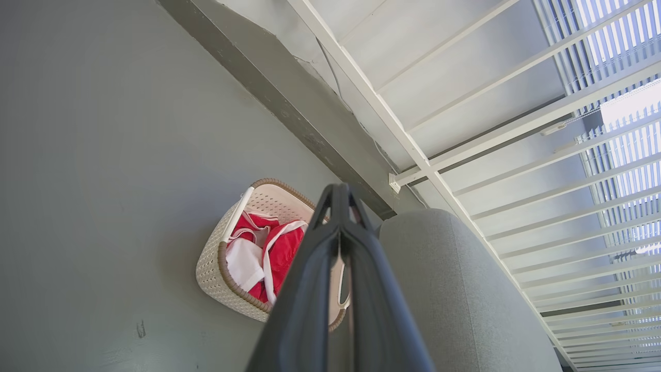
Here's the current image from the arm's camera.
[INFO] range to point (507, 185): 107.9 centimetres
[INFO] estimated depth of point (70, 242): 34.5 centimetres
[INFO] deeper of point (237, 264) and point (97, 288): point (237, 264)
